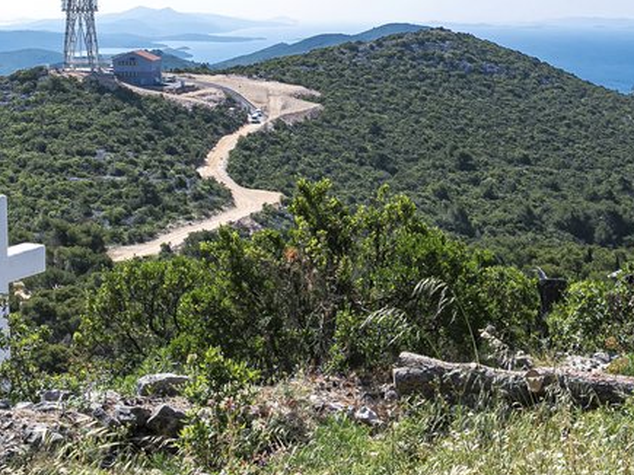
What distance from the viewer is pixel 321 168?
37127 mm

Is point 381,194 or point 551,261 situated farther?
point 551,261

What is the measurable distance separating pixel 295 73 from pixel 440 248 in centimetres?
5090

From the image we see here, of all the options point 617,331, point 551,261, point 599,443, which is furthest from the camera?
point 551,261

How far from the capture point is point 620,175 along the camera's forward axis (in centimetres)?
3828

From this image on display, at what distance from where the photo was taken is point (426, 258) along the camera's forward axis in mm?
6683

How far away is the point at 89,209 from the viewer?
28.6 meters

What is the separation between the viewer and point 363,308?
21.4 feet

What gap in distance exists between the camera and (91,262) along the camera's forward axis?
75.1 ft

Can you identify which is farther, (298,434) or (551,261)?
(551,261)

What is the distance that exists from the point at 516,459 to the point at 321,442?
111cm

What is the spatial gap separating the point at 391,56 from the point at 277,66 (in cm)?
831

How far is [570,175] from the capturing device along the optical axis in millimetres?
37925

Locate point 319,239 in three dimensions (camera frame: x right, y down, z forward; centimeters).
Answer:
(2, 1, 688)

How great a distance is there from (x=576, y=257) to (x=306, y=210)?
13996 mm

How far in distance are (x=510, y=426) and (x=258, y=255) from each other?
336 cm

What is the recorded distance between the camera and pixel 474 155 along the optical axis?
39.9 m

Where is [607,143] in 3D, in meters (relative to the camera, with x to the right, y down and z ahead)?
(15.61, -5.11, 43.70)

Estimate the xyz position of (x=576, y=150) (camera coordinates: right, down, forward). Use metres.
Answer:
(13.49, -4.56, 42.18)

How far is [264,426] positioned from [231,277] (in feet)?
9.03

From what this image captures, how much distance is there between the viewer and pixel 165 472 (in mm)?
3836

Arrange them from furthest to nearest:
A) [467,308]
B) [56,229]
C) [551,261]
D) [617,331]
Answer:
[56,229] > [551,261] > [617,331] > [467,308]

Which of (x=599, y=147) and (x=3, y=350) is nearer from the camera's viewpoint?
(x=3, y=350)
